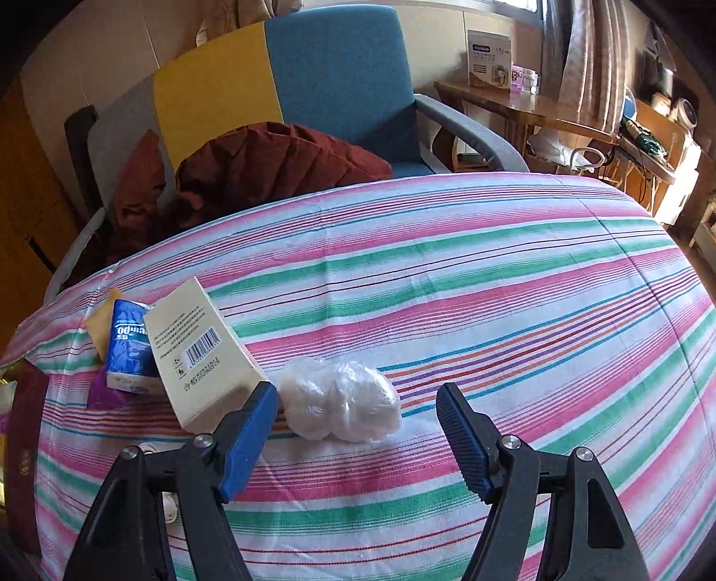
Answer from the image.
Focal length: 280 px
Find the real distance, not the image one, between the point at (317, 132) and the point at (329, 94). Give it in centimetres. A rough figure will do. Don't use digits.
twenty-six centimetres
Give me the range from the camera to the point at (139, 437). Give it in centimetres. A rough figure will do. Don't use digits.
fourteen centimetres
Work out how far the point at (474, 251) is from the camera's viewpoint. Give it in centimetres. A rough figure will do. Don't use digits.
twenty-one centimetres
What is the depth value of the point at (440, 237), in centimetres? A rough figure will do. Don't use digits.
twenty-two centimetres
